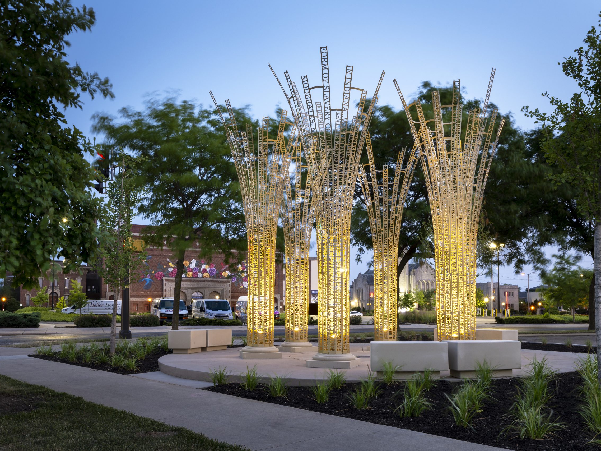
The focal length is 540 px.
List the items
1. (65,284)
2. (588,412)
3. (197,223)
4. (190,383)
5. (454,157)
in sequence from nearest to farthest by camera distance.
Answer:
(588,412) < (190,383) < (454,157) < (197,223) < (65,284)

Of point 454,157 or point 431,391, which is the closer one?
point 431,391

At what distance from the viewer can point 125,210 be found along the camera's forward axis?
14720 millimetres

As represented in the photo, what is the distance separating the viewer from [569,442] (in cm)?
585

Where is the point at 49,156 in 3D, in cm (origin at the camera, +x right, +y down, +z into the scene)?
(-364, -100, 785)

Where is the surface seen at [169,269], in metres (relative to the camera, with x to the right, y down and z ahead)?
(-14.83, 4.96, 61.19)

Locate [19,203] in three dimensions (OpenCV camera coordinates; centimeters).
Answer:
(-368, -29, 709)

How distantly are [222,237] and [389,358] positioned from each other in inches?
595

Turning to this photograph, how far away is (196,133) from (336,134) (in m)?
12.1

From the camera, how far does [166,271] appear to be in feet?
201

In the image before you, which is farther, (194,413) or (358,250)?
(358,250)

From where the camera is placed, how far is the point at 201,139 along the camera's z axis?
71.6 ft

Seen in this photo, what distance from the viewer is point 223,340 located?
52.9 feet

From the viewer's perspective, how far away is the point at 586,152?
7.75m

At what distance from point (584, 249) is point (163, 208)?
22198 mm

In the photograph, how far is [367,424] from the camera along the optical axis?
6820 millimetres

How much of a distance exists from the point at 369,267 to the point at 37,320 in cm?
2010

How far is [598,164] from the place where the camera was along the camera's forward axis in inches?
311

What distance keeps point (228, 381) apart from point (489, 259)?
2135 centimetres

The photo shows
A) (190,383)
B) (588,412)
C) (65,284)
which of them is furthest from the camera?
(65,284)

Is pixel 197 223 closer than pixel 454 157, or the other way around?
pixel 454 157

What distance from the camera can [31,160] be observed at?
308 inches

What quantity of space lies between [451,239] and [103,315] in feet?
90.9
